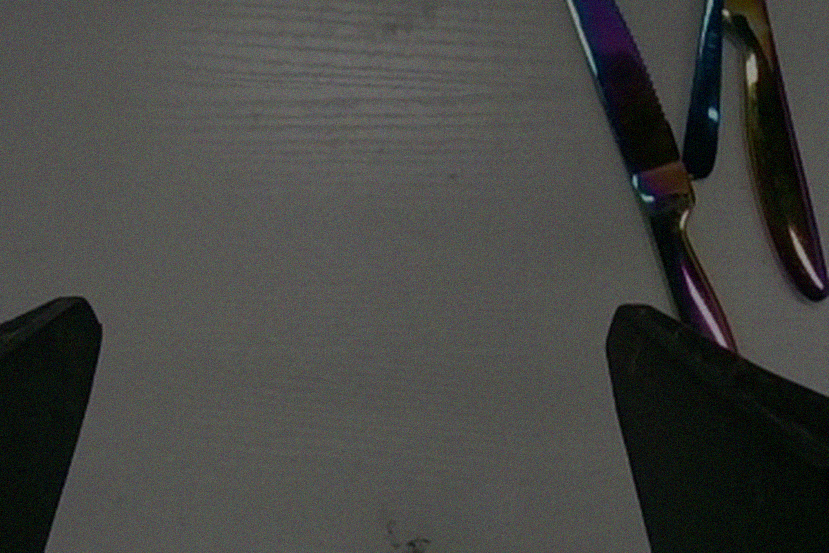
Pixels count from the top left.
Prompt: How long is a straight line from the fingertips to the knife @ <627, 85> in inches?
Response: 7.7

